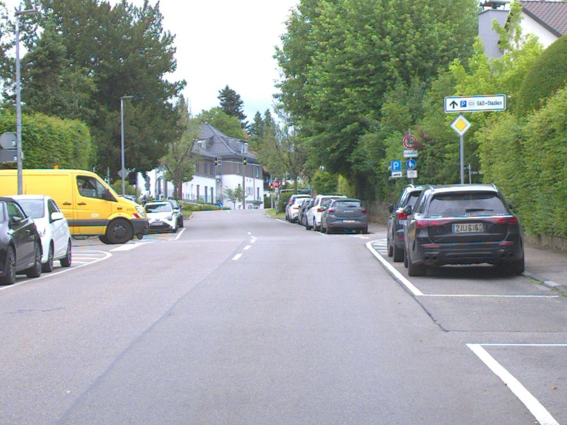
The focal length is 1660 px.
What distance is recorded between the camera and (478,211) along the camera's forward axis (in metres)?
26.4

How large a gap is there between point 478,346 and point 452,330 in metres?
1.62

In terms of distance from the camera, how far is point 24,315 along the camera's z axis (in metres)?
19.1

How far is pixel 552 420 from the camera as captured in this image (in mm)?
10905

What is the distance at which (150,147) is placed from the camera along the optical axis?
79.7m

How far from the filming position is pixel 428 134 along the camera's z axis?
69.2 m

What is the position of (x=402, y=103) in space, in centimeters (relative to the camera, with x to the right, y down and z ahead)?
(552, -505, 7698)

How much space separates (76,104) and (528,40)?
21.4m

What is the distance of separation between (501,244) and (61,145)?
39.7 metres

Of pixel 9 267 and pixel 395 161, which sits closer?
pixel 9 267

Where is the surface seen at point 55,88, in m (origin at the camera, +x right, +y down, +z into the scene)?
(-10.41, -5.65, 76.24)

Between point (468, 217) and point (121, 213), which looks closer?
point (468, 217)

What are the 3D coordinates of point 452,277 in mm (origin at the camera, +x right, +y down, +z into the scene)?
(2752, 1055, 27031)

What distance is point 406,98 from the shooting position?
78.1m

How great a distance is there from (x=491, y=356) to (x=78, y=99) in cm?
6322

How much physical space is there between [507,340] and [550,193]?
69.3 feet

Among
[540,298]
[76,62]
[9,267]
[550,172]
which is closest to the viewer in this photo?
[540,298]

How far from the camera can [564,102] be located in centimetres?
3552

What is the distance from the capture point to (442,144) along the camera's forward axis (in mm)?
68729

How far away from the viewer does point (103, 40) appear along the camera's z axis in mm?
80009

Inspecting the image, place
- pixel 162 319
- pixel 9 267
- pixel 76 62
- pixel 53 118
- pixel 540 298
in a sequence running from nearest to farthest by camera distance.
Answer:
pixel 162 319 < pixel 540 298 < pixel 9 267 < pixel 53 118 < pixel 76 62

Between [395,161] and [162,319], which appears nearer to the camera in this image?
[162,319]

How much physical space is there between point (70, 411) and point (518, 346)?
5690 mm
